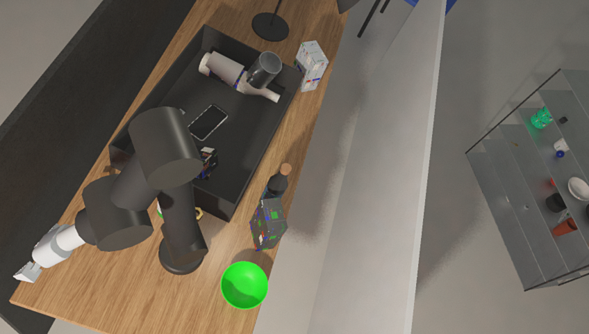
Question: Calculate the distance from pixel (279, 110) to the box at (268, 224). (in feet) Return JSON.
Answer: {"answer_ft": 2}

Question: Give me the direct distance from the bowl at (244, 285) to the bottle at (277, 183). (in feet) Return JSON.
Answer: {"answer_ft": 1}

Question: Tell me how far it is between pixel (35, 115) and pixel (120, 145). (in feet) Return JSON.
Answer: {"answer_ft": 1}

Question: Going by depth from the camera, is the bottle at (277, 183) the nearer one relative to pixel (318, 62)? Return JSON.
Answer: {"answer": true}

Question: What distance separates the bowl at (244, 285) from the camera in feet? Return JSON.
Answer: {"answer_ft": 4}

Question: How far would I have to move to get from the mug at (260, 74) to pixel (85, 289) in a straight line in feet? Return JSON.
Answer: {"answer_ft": 3}

Question: What's the distance to the box at (268, 224) from the camera position in feet? Return JSON.
Answer: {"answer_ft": 4}

